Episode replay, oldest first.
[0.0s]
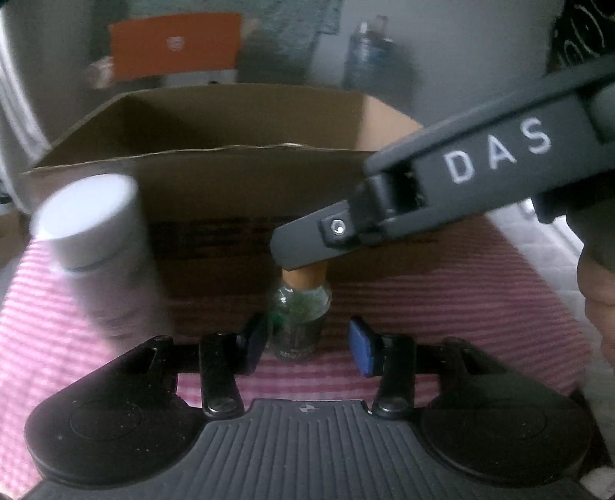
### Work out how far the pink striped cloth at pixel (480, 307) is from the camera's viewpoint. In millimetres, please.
Measured from the camera, the pink striped cloth at pixel (480, 307) is 225 millimeters away.

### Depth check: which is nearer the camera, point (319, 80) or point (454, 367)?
When point (319, 80) and point (454, 367) are compared by distance to the camera, the closer is point (454, 367).

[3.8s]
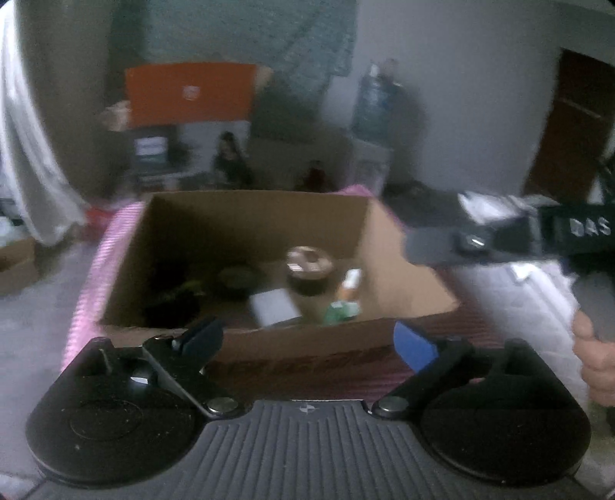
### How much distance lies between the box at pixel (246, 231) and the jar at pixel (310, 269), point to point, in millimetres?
The actual distance between the box at pixel (246, 231) and the jar at pixel (310, 269) is close to 102 millimeters.

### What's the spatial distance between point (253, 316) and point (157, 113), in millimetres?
The real-world distance between point (253, 316) and point (157, 113) is approximately 797 millimeters.

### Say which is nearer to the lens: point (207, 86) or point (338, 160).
When point (207, 86) and point (338, 160) are compared by distance to the camera, the closer is point (207, 86).

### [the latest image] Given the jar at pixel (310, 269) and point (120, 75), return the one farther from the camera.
Of the jar at pixel (310, 269) and point (120, 75), the more distant from the viewpoint is point (120, 75).

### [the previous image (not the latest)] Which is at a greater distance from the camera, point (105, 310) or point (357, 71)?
Of point (105, 310) and point (357, 71), the more distant from the viewpoint is point (357, 71).

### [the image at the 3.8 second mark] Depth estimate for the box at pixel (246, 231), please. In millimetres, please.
The estimated depth of the box at pixel (246, 231) from the camera is 380 millimeters.

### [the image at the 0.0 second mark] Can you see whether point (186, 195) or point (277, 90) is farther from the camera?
Depth comparison of point (186, 195) and point (277, 90): the farther is point (277, 90).

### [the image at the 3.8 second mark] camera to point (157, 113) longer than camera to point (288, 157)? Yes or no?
no

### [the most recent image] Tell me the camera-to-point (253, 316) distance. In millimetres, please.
Point (253, 316) appears at a camera distance of 331 millimeters.

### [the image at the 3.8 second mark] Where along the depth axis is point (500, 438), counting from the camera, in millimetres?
The camera is separated from point (500, 438) by 41 millimeters.

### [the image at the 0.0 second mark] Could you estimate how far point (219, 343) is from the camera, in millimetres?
Relative to the camera, point (219, 343) sits at a depth of 95 millimeters.

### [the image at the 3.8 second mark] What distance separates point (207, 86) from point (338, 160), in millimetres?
A straight line from point (207, 86) to point (338, 160) would be 1076 millimeters long.

